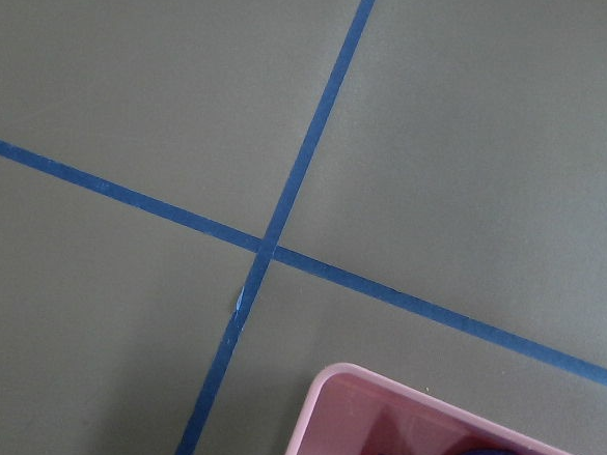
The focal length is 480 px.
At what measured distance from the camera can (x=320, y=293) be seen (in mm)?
315

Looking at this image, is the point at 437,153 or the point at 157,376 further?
the point at 437,153

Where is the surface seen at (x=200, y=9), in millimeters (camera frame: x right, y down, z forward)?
(-78, -166, 360)

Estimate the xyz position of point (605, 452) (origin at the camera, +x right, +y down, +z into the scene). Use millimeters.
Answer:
(188, 140, 302)

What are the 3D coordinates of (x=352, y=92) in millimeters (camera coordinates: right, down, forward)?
(36, -99, 351)

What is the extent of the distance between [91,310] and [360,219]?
185mm

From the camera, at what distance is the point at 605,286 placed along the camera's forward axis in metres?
0.327

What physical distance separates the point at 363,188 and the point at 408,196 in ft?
0.103

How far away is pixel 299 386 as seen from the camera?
0.989ft

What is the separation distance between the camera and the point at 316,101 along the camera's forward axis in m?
0.348

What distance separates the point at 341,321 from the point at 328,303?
15 mm

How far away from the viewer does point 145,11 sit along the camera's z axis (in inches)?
14.07

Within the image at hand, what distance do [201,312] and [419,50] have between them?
0.818 ft

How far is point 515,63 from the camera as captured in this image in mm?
364

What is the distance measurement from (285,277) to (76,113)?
0.188 m

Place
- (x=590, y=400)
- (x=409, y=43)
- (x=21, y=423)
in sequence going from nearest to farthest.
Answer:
(x=21, y=423)
(x=590, y=400)
(x=409, y=43)

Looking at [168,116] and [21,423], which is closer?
[21,423]

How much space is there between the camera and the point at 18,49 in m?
0.345

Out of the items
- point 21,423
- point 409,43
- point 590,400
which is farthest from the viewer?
point 409,43

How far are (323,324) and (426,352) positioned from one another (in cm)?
6.9

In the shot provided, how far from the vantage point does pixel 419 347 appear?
31.1 centimetres

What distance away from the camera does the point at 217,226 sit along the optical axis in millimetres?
322

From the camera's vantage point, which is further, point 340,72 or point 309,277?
point 340,72
